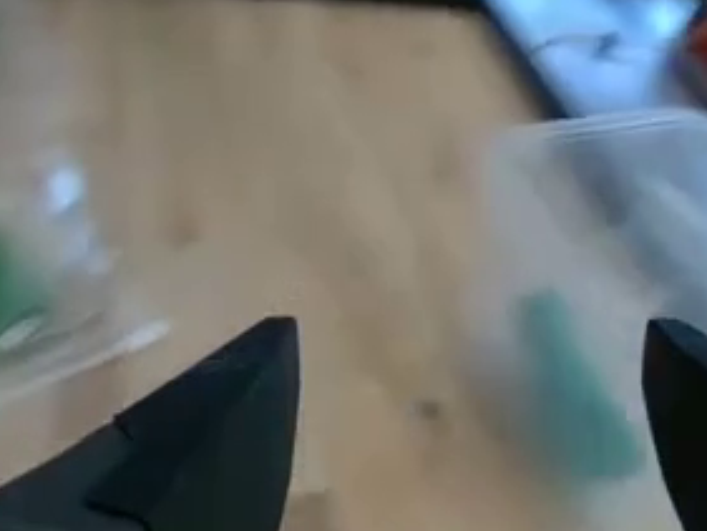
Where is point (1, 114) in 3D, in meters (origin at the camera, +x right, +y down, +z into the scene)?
(-0.242, -0.105, 0.568)

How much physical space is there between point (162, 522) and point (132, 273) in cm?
44.6

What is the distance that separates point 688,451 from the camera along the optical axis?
0.09 m

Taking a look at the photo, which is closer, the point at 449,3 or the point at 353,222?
the point at 353,222

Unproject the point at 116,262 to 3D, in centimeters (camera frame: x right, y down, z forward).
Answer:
(-14.1, -0.2, 49.7)

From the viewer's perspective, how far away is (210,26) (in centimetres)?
70.2

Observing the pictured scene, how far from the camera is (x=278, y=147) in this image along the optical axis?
23.84 inches

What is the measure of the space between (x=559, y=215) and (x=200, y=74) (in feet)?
1.08

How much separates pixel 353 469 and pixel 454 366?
0.10 meters

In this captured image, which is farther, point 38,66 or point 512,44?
point 512,44

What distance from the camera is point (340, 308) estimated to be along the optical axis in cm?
50.9

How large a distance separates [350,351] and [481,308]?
100 millimetres

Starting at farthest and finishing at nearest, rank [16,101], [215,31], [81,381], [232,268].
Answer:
[215,31], [16,101], [232,268], [81,381]

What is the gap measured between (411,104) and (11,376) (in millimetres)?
390

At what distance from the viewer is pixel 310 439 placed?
1.444 ft

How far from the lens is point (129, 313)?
0.47m

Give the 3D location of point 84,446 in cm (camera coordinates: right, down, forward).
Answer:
(-2.3, 1.6, 7.3)

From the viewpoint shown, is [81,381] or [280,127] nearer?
[81,381]

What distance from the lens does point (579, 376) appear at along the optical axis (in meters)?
0.48

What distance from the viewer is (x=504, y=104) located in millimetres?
718

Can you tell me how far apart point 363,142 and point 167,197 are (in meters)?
0.17

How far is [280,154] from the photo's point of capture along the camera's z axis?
0.60 meters

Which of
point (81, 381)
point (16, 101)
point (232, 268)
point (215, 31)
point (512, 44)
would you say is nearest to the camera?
point (81, 381)
